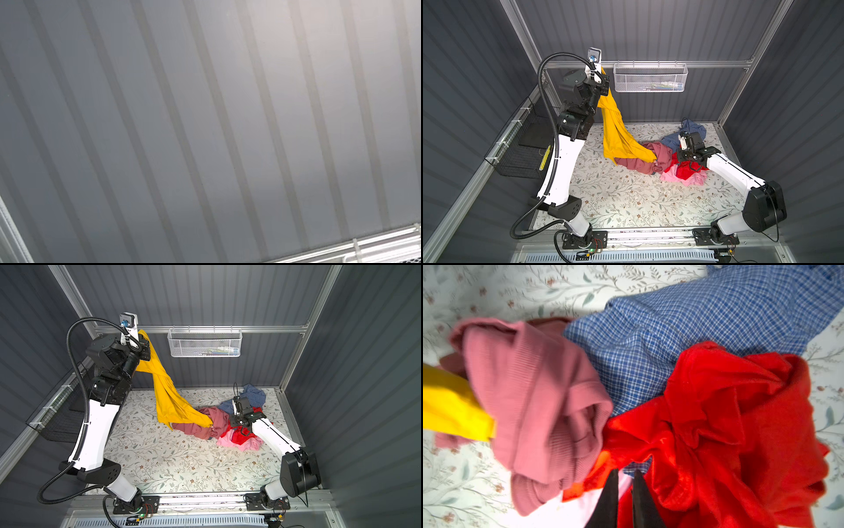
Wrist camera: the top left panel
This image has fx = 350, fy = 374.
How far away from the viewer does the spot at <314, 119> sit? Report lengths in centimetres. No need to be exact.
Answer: 41 centimetres.
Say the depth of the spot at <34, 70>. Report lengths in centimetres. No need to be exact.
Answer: 48 centimetres.
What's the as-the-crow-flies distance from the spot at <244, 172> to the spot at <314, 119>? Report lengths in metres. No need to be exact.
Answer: 0.11 metres.
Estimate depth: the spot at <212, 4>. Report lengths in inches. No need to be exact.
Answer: 17 inches.
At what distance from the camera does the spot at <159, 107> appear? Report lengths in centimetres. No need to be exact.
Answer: 46 centimetres.
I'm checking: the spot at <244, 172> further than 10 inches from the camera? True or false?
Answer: True.
